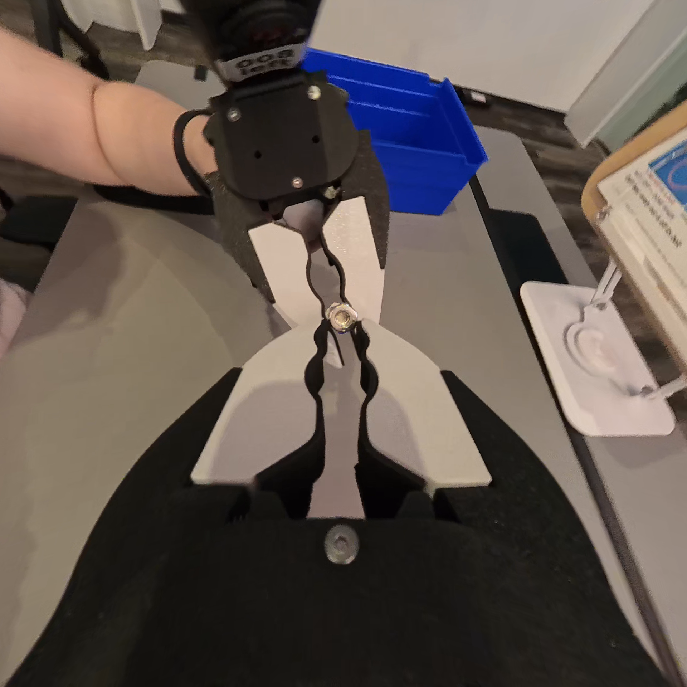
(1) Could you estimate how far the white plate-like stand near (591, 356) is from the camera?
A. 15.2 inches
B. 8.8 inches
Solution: A
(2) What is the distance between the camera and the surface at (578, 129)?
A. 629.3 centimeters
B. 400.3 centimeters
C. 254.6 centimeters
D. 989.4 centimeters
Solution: C
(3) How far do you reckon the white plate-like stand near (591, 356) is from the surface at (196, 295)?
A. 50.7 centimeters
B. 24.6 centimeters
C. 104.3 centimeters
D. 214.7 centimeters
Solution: A
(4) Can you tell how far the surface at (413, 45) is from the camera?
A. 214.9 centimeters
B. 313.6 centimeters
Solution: A
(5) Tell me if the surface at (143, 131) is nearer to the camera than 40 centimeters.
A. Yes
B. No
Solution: A
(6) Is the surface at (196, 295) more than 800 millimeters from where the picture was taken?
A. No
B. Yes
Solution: A
